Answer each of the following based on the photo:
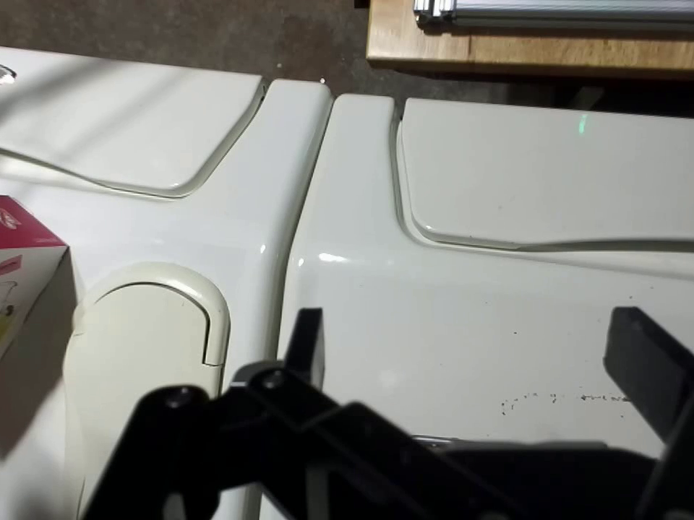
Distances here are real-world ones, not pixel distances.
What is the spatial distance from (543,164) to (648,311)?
0.137m

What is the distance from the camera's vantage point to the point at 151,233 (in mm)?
443

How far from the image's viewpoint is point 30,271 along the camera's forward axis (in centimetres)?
43.2

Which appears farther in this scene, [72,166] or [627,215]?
[72,166]

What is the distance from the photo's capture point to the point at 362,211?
430 mm

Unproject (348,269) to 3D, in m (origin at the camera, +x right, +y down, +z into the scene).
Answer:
(0.001, 0.007, 0.413)

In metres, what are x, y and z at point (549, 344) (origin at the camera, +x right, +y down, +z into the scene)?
(0.149, 0.062, 0.383)

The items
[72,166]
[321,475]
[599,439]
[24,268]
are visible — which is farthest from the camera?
[72,166]

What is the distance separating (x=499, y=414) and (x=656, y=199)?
0.663ft

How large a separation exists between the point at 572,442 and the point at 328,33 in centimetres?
109.1

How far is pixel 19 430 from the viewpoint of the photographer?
0.478m

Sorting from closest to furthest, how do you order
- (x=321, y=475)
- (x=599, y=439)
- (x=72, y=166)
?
1. (x=321, y=475)
2. (x=599, y=439)
3. (x=72, y=166)

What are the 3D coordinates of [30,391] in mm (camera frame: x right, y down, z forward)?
(-275, 114, 473)

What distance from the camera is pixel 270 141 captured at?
0.467 m

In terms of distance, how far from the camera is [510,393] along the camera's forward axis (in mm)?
385

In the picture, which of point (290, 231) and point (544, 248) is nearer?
point (544, 248)

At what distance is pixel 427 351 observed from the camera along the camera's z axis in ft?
1.306

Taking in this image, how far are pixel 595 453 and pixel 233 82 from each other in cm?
48.4

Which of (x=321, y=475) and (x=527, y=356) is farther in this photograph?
(x=527, y=356)

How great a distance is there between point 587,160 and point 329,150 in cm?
21.3

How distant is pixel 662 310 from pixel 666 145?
136 mm

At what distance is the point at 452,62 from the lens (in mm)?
521

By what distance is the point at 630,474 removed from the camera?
87 millimetres
